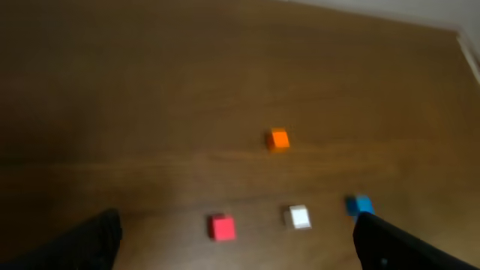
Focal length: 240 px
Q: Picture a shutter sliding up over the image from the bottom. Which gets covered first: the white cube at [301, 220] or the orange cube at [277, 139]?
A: The white cube.
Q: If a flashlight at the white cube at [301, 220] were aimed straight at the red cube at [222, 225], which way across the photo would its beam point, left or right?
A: Left.
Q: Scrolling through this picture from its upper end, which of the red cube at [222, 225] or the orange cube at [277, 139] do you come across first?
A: The orange cube.
